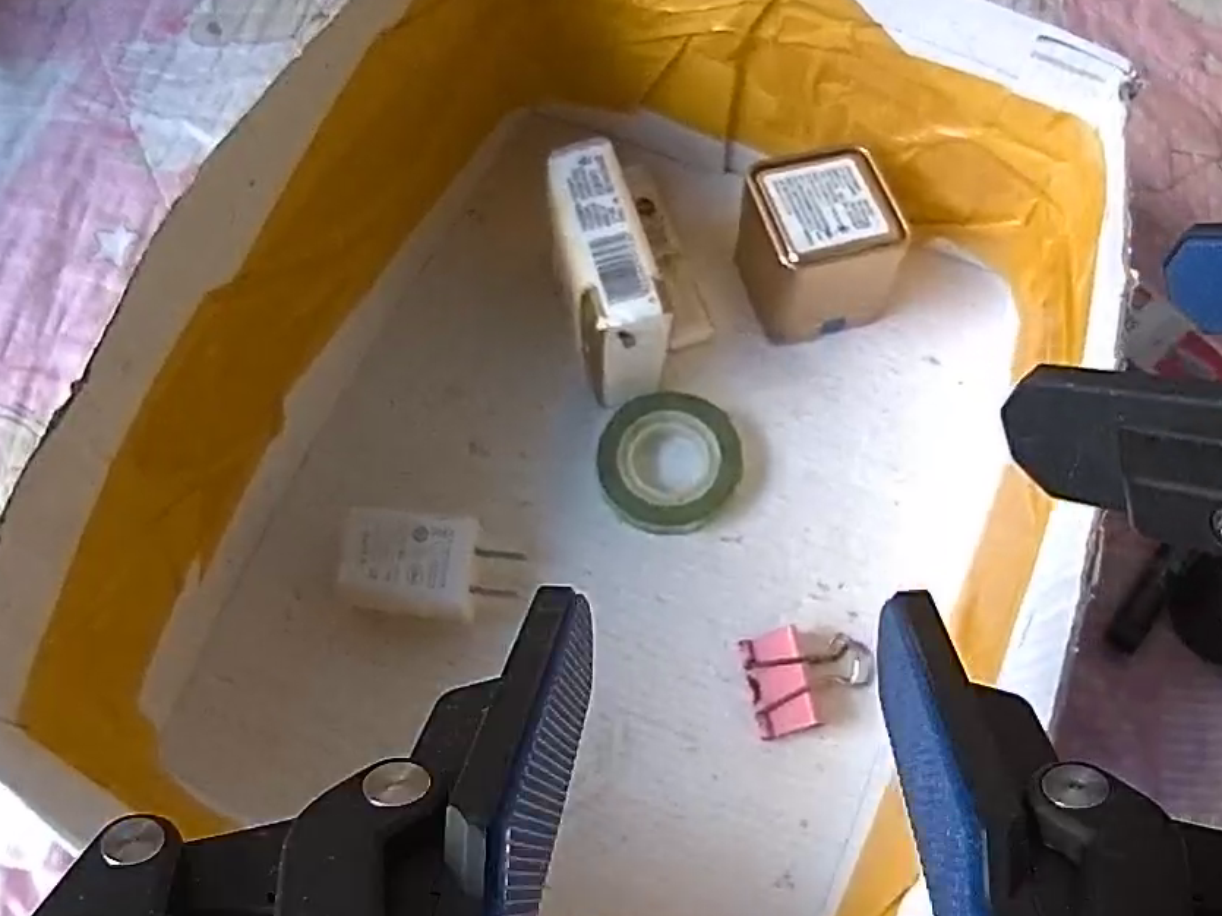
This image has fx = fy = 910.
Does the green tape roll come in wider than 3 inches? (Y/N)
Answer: N.
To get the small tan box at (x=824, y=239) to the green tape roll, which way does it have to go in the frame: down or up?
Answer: Down.
